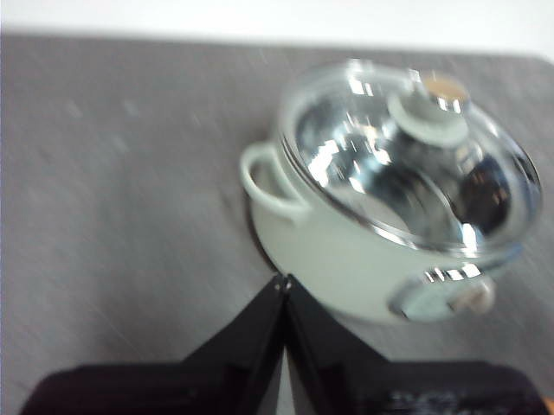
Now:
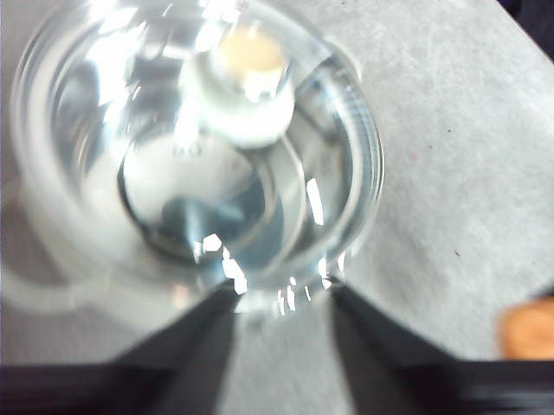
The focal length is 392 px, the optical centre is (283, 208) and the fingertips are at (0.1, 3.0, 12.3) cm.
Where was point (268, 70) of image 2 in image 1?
[455, 95]
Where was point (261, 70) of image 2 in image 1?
[448, 95]
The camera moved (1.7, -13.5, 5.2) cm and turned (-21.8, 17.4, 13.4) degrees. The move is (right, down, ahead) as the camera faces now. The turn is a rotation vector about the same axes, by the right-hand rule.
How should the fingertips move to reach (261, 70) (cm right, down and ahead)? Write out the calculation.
Match in image 1: (448, 95)
Lens distortion: small
With the camera's turn undone = (448, 95) rotated by (21.8, -17.4, -13.4) degrees = (288, -109)
Disparity in y = -109 - 70 = -179 px
Pixels from centre = -109 - 208 = -317 px
Depth = (focal length · move down - pixels from centre · move ahead) / disparity = (392 · (-13.5) - (-317) · 5.2) / (-179) = (-5292 - (-1648.4)) / (-179) = -3643.6 / (-179) = 20.4 cm
Right of the camera = (x - centre x) · depth / focal length = (261 - 283) · 20.4 / 392 = -1.1 cm
Down from the camera = (y - centre y) · depth / focal length = (70 - 208) · 20.4 / 392 = -7.2 cm
Offset = (right, down, depth) - fingertips = (-1.1, -7.2, 20.4) - (0.1, 3.0, 12.3) = (-1.2, -10.2, 8.1) cm
Would closing now pinch that exact spot? no
